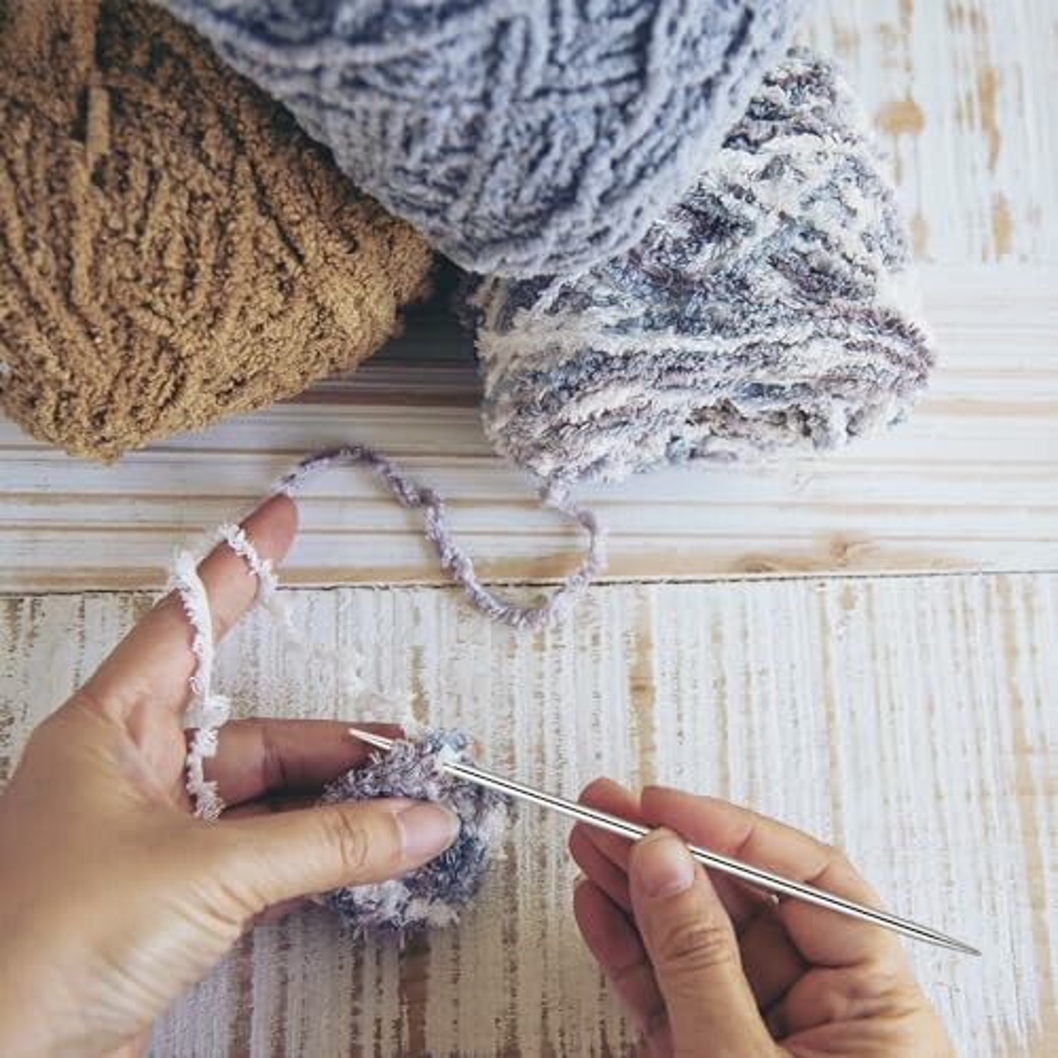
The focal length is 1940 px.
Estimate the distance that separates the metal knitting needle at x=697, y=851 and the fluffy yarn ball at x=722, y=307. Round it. 5 inches.
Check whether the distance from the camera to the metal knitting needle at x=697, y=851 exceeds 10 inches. Yes.
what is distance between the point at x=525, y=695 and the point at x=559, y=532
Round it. 2 inches.
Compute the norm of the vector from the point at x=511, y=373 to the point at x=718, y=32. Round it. 5 inches.
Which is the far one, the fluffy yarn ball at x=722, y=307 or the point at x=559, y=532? The point at x=559, y=532.
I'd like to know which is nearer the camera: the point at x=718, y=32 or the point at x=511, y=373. The point at x=718, y=32.
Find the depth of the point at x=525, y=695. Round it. 22 inches.
